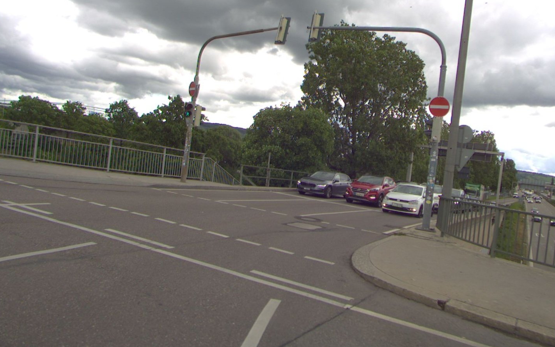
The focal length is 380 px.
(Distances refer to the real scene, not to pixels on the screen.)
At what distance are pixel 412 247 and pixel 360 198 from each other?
11025mm

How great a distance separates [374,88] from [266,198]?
2764 cm

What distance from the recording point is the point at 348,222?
1147cm

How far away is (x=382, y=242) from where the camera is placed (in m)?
8.54

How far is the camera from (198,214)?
9426mm

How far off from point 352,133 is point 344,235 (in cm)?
3822

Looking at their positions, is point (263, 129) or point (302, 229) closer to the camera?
point (302, 229)

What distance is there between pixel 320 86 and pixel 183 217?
1440 inches

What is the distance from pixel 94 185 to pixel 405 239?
978 centimetres

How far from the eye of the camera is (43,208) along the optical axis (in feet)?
26.5

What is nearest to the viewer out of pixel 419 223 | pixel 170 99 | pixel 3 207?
pixel 3 207

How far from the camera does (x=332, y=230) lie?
31.3ft

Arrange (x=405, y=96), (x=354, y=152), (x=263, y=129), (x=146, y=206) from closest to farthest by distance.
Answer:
(x=146, y=206) → (x=263, y=129) → (x=405, y=96) → (x=354, y=152)

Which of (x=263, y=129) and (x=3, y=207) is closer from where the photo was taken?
(x=3, y=207)

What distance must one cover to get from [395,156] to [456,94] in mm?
31686

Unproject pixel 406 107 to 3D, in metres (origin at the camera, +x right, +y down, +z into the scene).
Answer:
(16.32, -7.97, 47.08)

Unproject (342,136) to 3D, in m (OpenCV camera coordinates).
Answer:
(8.09, -4.46, 47.13)

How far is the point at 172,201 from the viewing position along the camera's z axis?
1133cm

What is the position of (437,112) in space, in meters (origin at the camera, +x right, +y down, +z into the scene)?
(4.66, -1.69, 10.77)

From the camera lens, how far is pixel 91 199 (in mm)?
9970

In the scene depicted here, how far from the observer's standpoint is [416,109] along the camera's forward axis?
4464 cm

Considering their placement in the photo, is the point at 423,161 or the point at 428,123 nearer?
the point at 423,161

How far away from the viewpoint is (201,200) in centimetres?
1236
